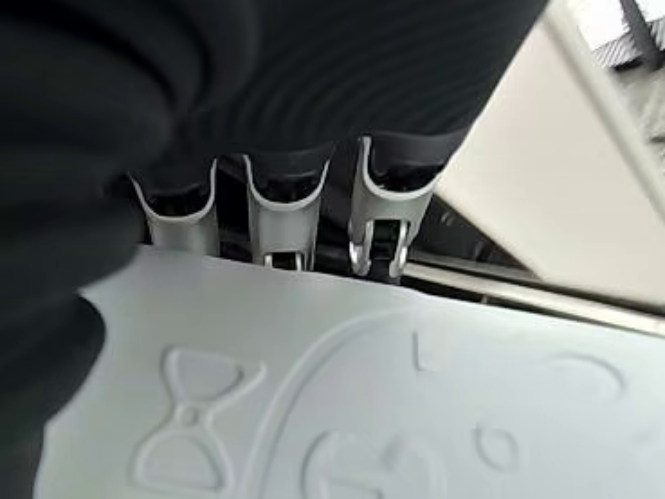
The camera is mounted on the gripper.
### Can you see whether the point at (114, 341) or the point at (455, 24) is farther from the camera?
point at (114, 341)

### how much behind the point at (455, 321) is the point at (307, 235)
In centimeters, please.
2.6

### How far away from the viewer does the point at (116, 472) sit? In centimeters, please.
8.6

### Depth reading at the point at (91, 206)? In centimeters, please.
5.8

### what depth is the point at (136, 424) at
In centimeters, please.
9.1

